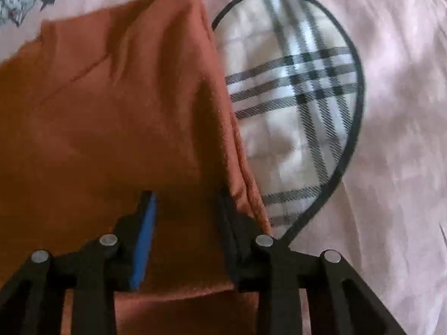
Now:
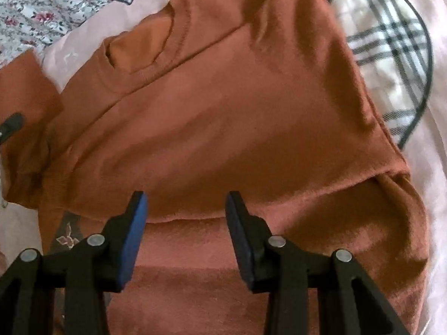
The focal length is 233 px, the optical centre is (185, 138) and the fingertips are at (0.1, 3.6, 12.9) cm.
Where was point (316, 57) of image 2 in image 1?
[177, 107]
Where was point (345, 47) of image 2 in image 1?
[219, 93]
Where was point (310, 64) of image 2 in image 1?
[168, 118]
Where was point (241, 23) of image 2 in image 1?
[104, 56]
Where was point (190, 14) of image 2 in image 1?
[55, 45]
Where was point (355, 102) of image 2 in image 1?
[223, 176]
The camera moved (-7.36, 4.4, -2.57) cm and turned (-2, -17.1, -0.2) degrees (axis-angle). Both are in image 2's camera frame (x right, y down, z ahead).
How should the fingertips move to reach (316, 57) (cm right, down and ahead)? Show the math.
Same point in image 1: (177, 107)
Lens distortion: too large to triangulate
Estimated depth ≈ 16.4 cm
Right of the camera ≈ 11.0 cm
Down from the camera ≈ -6.8 cm
Offset = (right, down, depth) - fingertips = (11.0, -6.8, 16.4) - (0.1, 3.6, 12.9) = (10.9, -10.4, 3.5) cm
If I closed now, would that point be between the fingertips? no
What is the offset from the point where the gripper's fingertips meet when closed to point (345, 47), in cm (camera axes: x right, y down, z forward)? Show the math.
Same point in image 1: (219, 93)
Lens distortion: too large to triangulate
Estimated depth ≈ 14.7 cm
Right of the camera ≈ 13.2 cm
Down from the camera ≈ -7.5 cm
Offset = (right, down, depth) - fingertips = (13.2, -7.5, 14.7) - (0.1, 3.6, 12.9) = (13.1, -11.1, 1.8) cm
If I closed now, would that point be between the fingertips? no
